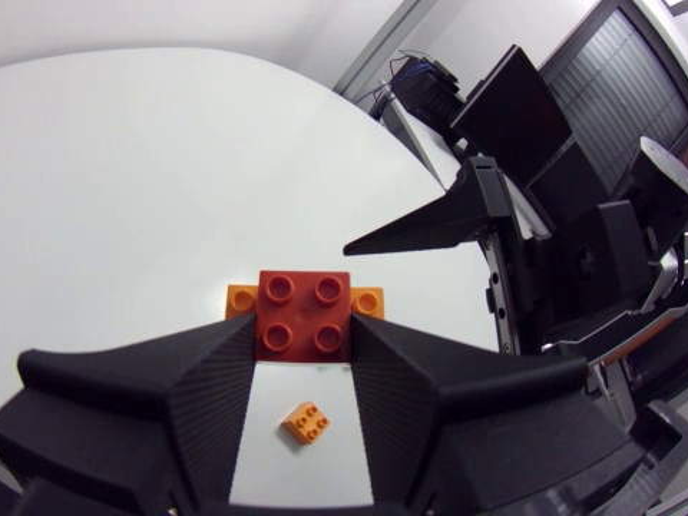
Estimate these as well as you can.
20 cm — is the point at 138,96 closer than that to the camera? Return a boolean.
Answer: false
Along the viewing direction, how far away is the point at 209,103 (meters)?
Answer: 0.473 m
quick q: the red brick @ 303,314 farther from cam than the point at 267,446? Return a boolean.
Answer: false
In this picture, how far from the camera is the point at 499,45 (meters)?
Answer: 1.490 m
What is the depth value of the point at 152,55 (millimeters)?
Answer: 452 mm
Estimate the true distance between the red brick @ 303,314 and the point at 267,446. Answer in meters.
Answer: 0.216 m
